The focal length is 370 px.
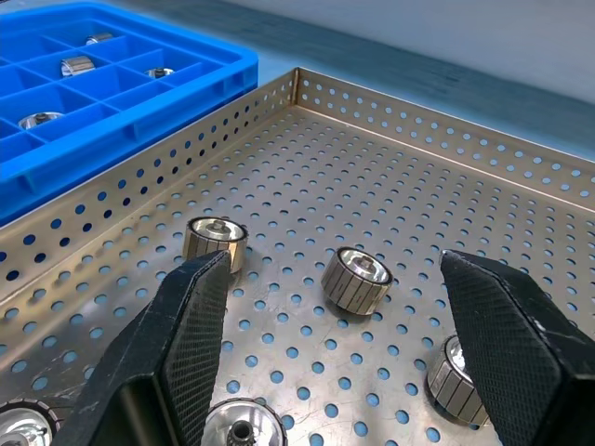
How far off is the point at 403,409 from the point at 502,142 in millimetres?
247

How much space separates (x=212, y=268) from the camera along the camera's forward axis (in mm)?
85

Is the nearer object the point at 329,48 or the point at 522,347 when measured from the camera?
the point at 522,347

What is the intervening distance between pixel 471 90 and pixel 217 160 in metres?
0.326

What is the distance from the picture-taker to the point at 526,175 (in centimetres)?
31.2

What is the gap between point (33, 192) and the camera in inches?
7.59

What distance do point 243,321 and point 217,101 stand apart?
0.186 meters

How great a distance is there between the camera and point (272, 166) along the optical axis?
305mm

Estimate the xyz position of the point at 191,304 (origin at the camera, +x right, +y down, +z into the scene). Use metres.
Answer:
(-0.019, 0.016, 0.071)

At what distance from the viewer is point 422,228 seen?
0.265 metres

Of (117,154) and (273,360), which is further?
(117,154)

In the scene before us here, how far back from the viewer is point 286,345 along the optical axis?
0.621 ft

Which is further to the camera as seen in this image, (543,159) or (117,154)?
(543,159)

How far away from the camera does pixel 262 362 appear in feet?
0.594

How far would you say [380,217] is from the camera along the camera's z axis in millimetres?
268

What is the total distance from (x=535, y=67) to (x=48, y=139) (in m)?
0.544

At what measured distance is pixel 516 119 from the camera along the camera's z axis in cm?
39.4

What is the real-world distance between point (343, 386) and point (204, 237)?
10.4cm

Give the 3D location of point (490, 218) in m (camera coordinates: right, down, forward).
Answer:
(0.154, -0.003, 0.281)

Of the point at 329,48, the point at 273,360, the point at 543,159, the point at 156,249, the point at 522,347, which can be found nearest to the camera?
the point at 522,347

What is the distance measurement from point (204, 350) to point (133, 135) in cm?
20.1

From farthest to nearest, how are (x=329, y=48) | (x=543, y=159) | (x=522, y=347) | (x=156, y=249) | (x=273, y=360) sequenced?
(x=329, y=48) > (x=543, y=159) > (x=156, y=249) > (x=273, y=360) > (x=522, y=347)

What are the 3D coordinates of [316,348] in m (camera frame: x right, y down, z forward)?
(0.013, 0.066, 0.189)
